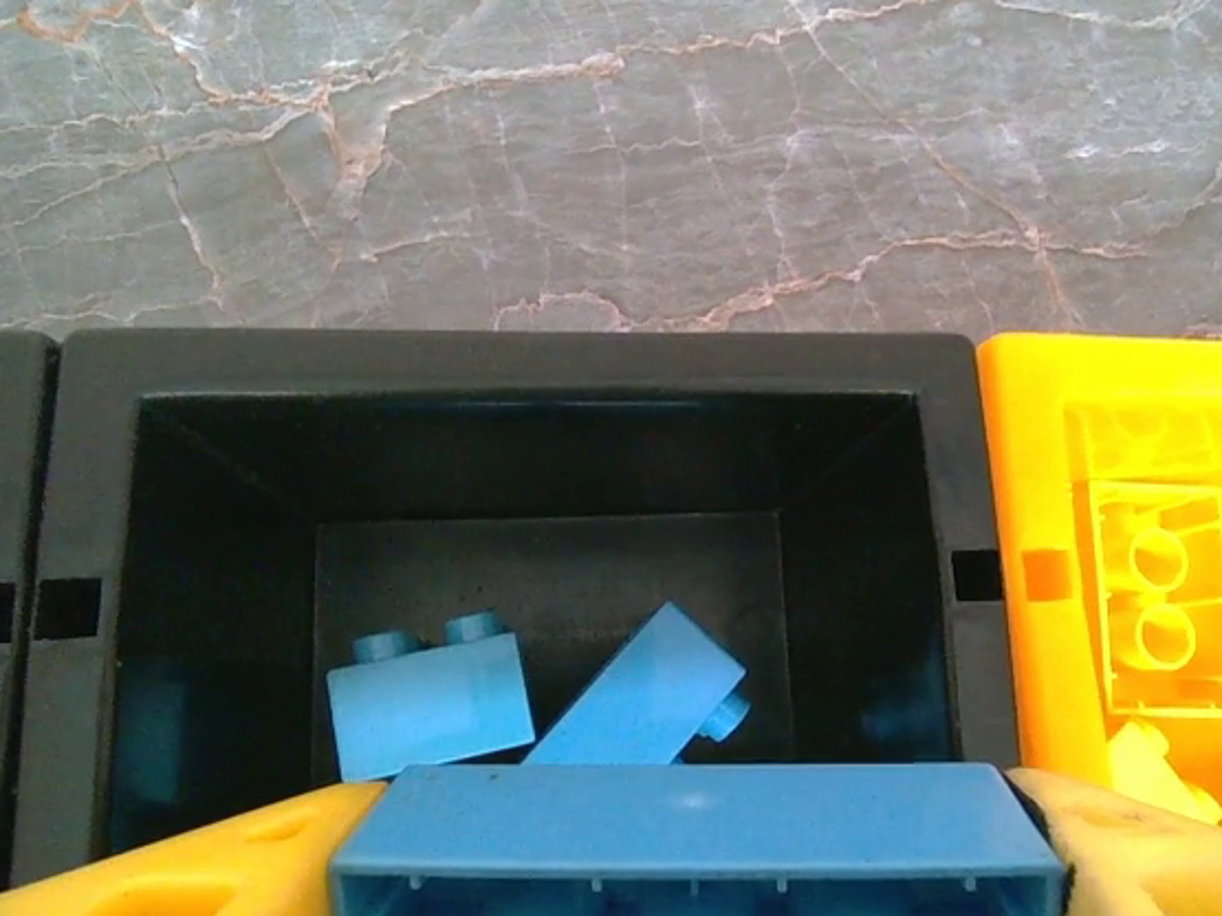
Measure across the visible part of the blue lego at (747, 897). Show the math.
Physical size: about 6.2 cm
Endpoints: (333, 897), (1060, 897)
Size in pixels = 1060 - 333 = 727 px
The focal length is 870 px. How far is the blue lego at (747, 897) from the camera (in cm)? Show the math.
Depth = focal length * physical size / size in pixels = 870 * 6.2 / 727 = 7.4 cm
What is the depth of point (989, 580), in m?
0.117
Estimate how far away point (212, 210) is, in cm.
19.1
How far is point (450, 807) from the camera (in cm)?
7.7
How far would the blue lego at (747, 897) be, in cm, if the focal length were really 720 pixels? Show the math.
Depth = focal length * physical size / size in pixels = 720 * 6.2 / 727 = 6.1 cm
